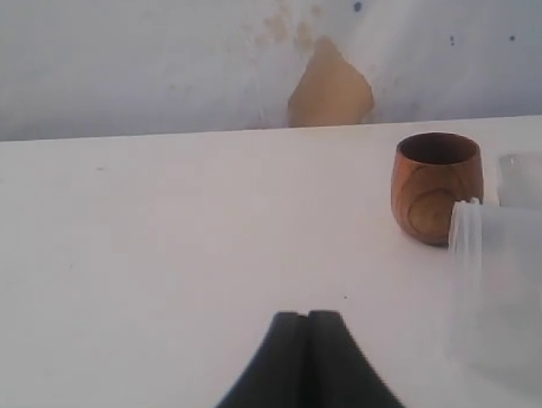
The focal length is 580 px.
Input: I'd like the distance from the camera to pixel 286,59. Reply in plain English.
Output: The camera depth at pixel 286,59 is 614 millimeters.
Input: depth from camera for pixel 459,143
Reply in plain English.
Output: The camera is separated from pixel 459,143 by 417 millimeters.
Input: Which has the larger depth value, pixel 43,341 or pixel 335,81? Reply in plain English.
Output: Between pixel 43,341 and pixel 335,81, the object deeper in the scene is pixel 335,81.
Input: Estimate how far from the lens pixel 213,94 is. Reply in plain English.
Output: Seen from the camera, pixel 213,94 lies at a depth of 641 millimeters.
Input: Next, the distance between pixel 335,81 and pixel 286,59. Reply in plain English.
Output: Straight-line distance, pixel 335,81 to pixel 286,59: 58 millimeters.
